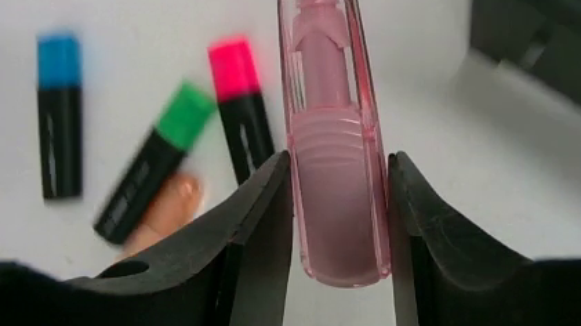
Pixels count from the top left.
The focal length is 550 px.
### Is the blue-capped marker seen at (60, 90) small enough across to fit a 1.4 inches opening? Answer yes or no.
yes

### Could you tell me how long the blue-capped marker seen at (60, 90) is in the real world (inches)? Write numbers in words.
four inches

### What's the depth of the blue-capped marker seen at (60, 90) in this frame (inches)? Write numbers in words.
thirteen inches

